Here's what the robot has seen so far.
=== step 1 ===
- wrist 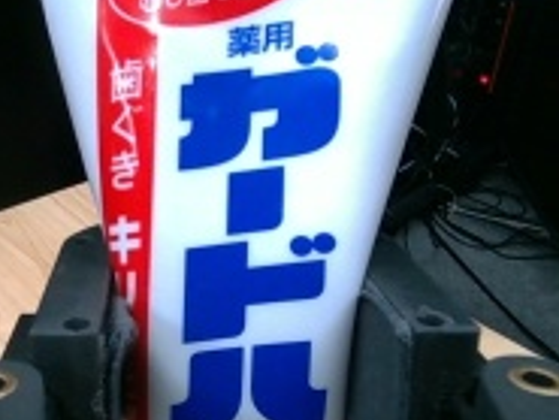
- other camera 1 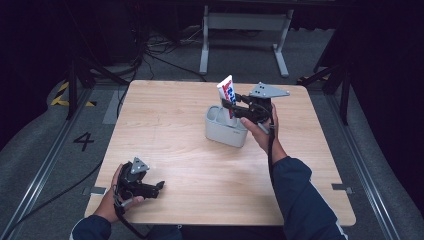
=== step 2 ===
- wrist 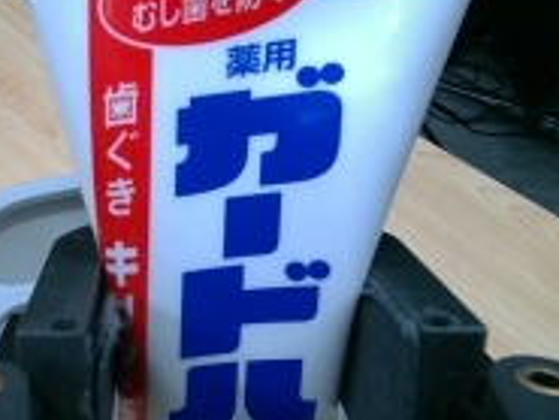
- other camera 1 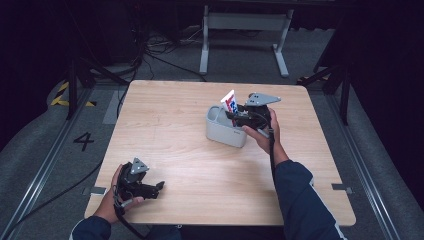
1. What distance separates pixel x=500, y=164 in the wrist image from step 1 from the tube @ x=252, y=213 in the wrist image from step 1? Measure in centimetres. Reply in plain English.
I'd say 216.8 cm.
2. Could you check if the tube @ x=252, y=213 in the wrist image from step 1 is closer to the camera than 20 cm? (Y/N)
Y
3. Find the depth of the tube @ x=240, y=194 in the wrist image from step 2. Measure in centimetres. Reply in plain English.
7.5 cm.
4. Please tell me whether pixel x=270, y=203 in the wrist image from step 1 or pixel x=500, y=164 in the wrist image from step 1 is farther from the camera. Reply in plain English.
Pixel x=500, y=164 in the wrist image from step 1 is the farther one.
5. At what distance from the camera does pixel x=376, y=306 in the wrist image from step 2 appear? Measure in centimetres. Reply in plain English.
Close to 8.3 cm.
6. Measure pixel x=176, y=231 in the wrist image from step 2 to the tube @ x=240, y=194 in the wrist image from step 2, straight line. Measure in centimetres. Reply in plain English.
About 0.8 cm.
